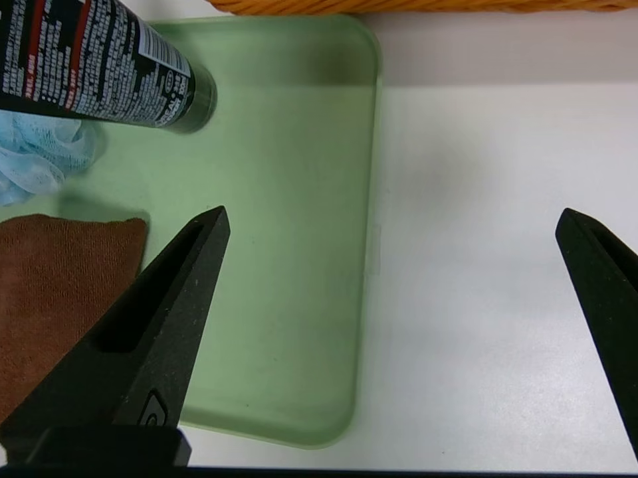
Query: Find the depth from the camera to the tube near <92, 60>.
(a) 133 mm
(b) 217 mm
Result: b
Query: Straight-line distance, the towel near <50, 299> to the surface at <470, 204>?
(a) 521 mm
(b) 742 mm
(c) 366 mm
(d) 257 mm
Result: d
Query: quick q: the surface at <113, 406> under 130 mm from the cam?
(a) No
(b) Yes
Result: b
